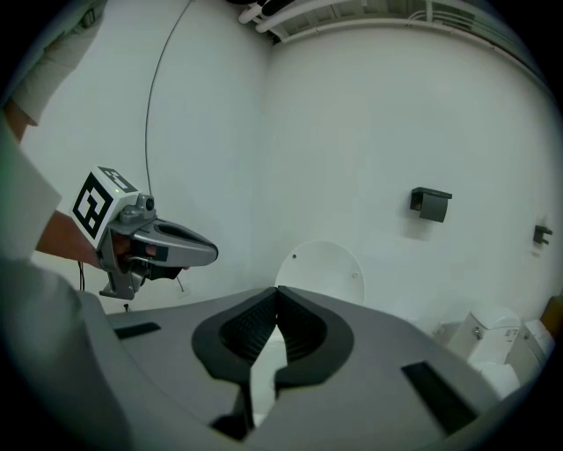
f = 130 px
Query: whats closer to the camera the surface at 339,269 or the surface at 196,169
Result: the surface at 339,269
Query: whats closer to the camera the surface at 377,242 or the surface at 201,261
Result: the surface at 201,261
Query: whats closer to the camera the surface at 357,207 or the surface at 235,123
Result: the surface at 357,207
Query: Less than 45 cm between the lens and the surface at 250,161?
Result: no
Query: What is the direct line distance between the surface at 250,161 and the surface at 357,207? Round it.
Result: 81 cm
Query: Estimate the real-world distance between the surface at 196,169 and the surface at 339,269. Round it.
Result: 85 cm
